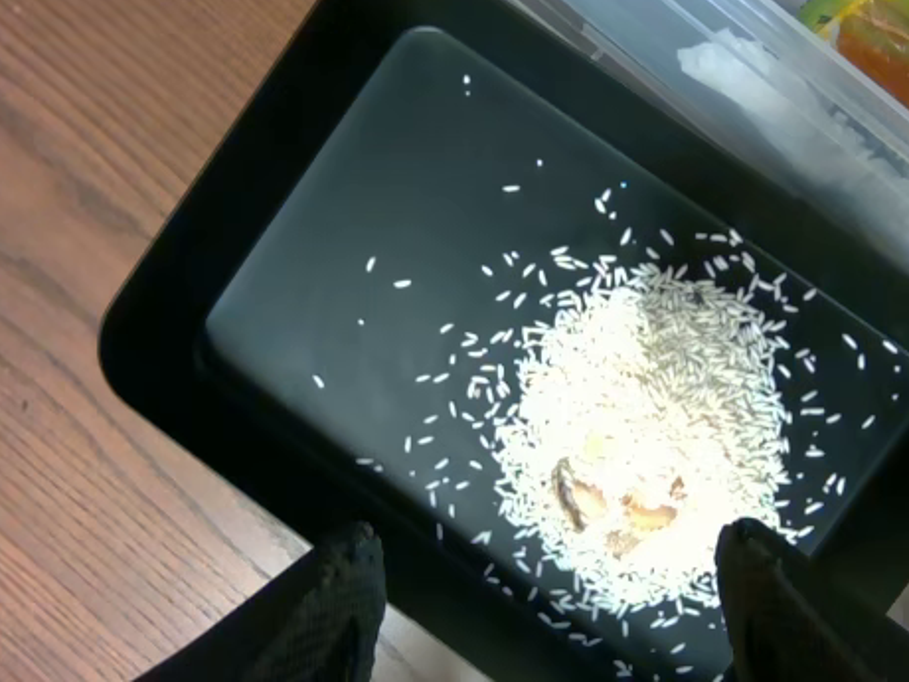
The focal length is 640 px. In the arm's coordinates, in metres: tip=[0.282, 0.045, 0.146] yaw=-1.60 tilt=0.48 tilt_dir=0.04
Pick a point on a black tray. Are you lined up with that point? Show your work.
Black tray: at (287, 335)
Spot straight below the gripper: (554, 426)
Error right in the picture ≈ -0.107 m
Error up in the picture ≈ 0.033 m
Picture right, in the arm's axes = (cos(yaw), sin(yaw)) = (cos(-1.60), sin(-1.60)) = (-0.029, -1.000)
Picture up, in the arm's axes = (-sin(yaw), cos(yaw)) = (1.000, -0.029)
Move = error right · picture right + error up · picture up = -0.107 · (-0.029, -1.000) + 0.033 · (1.000, -0.029) = (0.036, 0.106) m
New position = tip + move = (0.282, 0.045) + (0.036, 0.106) = (0.318, 0.151) m
Distance to move = √(0.036² + 0.106²) = 0.112 m
Lined up (within 0.02 m)? 0.112 ≥ 0.02, so no
